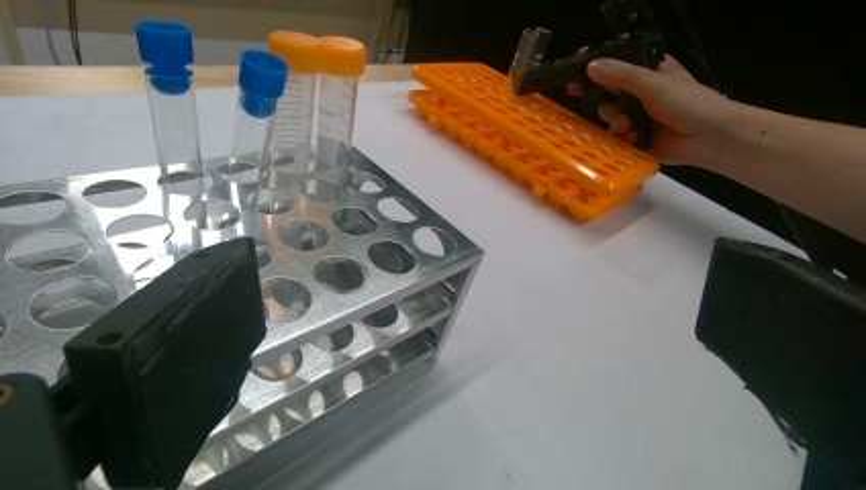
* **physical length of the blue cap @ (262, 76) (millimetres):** 23
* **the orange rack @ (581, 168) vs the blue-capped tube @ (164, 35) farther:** orange rack
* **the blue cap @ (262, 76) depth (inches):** 6.0
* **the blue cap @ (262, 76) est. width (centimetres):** 1.5
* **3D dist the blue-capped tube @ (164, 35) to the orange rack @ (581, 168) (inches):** 12.2
